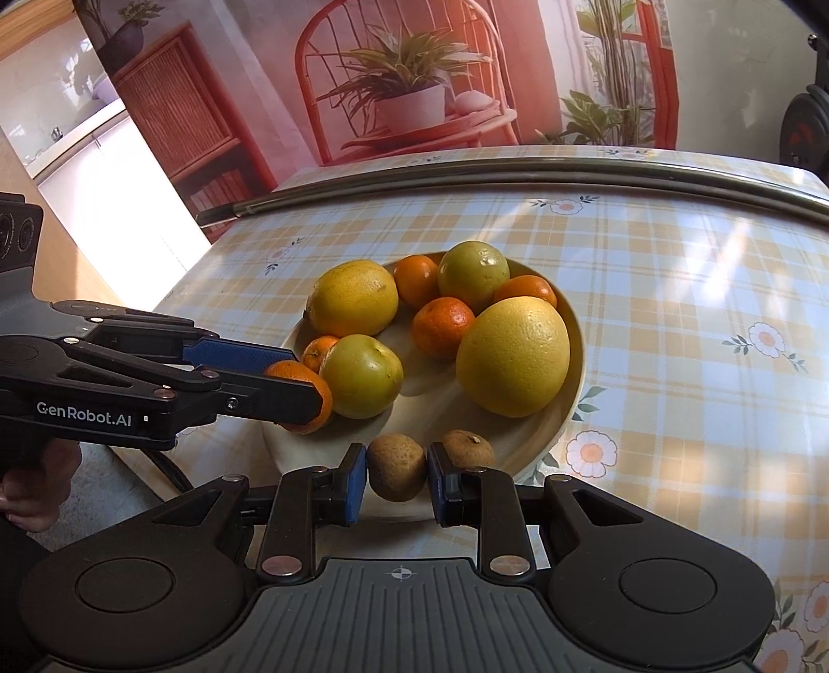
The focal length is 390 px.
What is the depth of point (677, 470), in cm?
15.1
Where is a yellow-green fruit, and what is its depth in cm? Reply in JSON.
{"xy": [363, 376], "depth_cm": 20.0}
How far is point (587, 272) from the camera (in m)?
0.256
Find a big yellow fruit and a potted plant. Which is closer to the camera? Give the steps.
Big yellow fruit: pixel (513, 357), depth ≈ 17.1 cm
Potted plant: pixel (410, 99), depth ≈ 62.1 cm
Depths: 17.1 < 62.1
Answer: big yellow fruit
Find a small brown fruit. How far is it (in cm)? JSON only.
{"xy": [397, 466], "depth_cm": 12.5}
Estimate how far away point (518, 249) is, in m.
0.297
